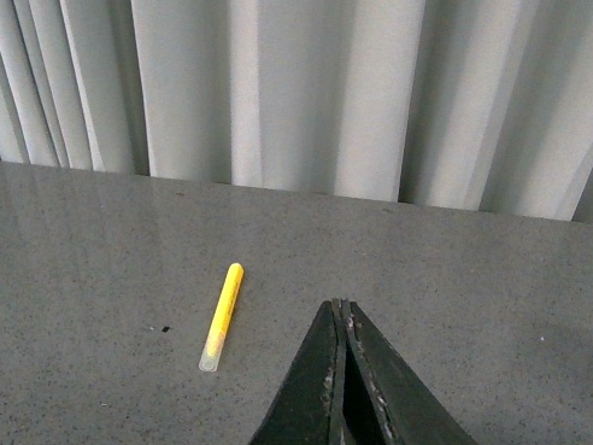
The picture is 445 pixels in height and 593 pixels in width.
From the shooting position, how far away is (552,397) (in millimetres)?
398

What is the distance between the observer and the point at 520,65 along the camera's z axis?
0.564 m

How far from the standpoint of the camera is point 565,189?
628 mm

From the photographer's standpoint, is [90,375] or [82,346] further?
[82,346]

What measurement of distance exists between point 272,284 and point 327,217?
15.5 cm

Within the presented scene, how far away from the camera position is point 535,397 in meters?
0.397

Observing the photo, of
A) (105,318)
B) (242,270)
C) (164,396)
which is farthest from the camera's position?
(242,270)

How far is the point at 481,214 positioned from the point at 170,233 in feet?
1.342

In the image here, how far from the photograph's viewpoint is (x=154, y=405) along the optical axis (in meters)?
0.365

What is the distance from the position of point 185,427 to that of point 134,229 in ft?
0.925

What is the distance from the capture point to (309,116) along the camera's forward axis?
24.48 inches

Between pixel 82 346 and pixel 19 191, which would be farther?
pixel 19 191

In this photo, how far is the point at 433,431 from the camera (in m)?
0.065

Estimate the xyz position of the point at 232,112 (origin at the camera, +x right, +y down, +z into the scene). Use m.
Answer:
(-0.085, -0.144, 0.629)

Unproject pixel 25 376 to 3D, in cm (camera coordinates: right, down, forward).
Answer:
(-21.7, 12.4, 38.0)

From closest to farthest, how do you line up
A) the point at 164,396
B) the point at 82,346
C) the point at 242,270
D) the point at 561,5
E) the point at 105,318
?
1. the point at 164,396
2. the point at 82,346
3. the point at 105,318
4. the point at 242,270
5. the point at 561,5

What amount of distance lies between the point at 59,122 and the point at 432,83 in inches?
19.43

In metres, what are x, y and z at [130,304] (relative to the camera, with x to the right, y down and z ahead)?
(-0.159, 0.078, 0.458)

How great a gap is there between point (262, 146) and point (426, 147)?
21.7 centimetres

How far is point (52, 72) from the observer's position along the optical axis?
0.596 meters

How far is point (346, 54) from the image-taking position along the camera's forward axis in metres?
0.580

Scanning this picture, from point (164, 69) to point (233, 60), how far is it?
87mm

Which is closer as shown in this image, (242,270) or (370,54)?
(242,270)
